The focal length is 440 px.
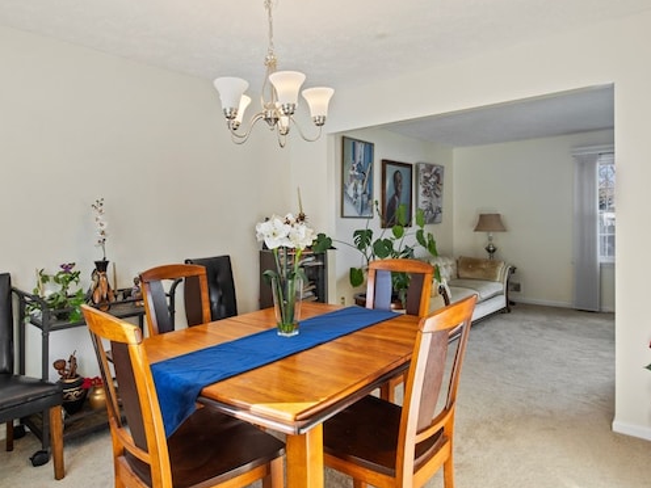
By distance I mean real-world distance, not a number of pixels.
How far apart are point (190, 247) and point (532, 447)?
266 cm

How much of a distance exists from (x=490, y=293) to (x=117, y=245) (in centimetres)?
435

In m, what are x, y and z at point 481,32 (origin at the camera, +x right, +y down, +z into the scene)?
(0.94, -1.30, 2.75)

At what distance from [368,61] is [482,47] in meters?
0.76

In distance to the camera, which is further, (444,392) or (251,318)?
(444,392)

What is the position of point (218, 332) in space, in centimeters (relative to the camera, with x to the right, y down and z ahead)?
(-51, 42, 210)

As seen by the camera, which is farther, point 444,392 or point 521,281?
point 521,281

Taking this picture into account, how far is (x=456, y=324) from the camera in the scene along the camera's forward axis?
1.50 m

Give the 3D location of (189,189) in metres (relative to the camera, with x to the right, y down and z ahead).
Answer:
(-1.10, -0.44, 3.51)

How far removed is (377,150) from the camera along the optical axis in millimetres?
5303

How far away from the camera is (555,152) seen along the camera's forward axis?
20.5 feet

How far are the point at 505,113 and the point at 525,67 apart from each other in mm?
1885

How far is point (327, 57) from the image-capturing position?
309 centimetres

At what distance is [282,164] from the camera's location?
432 centimetres

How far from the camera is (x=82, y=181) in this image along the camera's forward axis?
284 cm

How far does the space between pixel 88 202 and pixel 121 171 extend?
1.08 ft

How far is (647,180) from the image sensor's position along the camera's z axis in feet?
8.67

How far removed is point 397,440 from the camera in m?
1.68

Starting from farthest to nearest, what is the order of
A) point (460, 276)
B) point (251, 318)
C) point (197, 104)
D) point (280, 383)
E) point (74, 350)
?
1. point (460, 276)
2. point (197, 104)
3. point (74, 350)
4. point (251, 318)
5. point (280, 383)

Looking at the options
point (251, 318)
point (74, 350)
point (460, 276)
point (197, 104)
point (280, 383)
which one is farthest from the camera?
point (460, 276)

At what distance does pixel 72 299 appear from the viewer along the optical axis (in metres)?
2.49

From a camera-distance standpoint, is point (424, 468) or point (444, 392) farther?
point (444, 392)

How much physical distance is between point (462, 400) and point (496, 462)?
80 centimetres
